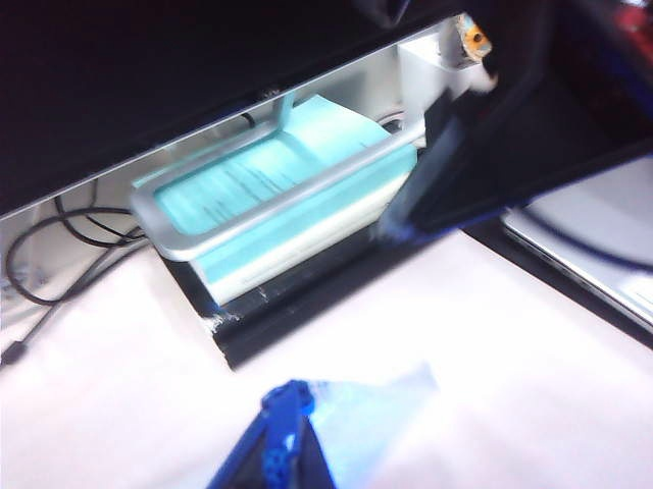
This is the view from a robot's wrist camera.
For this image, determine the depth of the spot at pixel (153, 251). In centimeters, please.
56cm
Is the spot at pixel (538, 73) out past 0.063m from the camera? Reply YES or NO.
YES
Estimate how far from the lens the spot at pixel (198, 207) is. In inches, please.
18in
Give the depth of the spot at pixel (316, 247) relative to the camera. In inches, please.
18in
